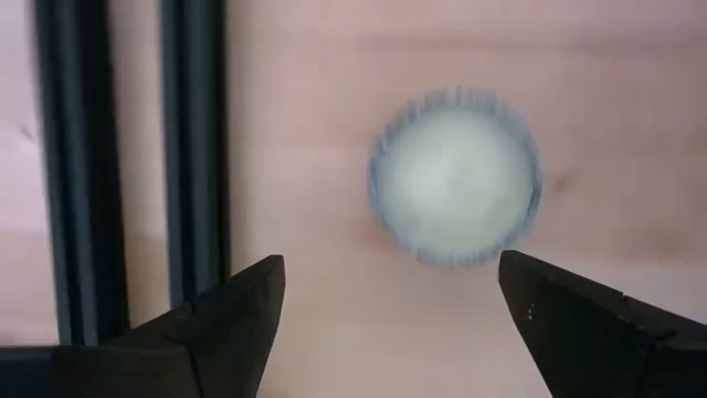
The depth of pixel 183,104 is 146 millimetres.
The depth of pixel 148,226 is 167 millimetres.
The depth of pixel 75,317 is 164 millimetres.
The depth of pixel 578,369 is 75 millimetres.
